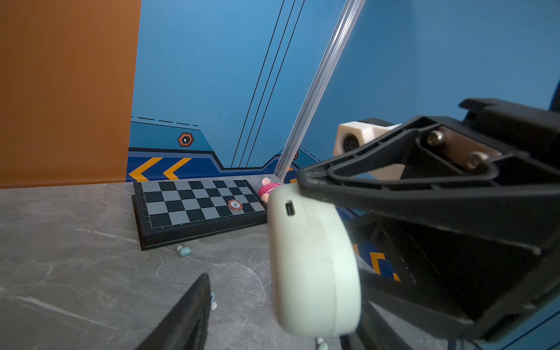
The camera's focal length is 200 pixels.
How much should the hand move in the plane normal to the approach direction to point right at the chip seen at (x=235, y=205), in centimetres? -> 9.7 cm left, then 22.6 cm down
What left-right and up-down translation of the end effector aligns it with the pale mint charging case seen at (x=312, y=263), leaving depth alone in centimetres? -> 1.3 cm right, then 3.6 cm up
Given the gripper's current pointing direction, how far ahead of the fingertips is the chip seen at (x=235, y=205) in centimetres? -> 37.6 cm
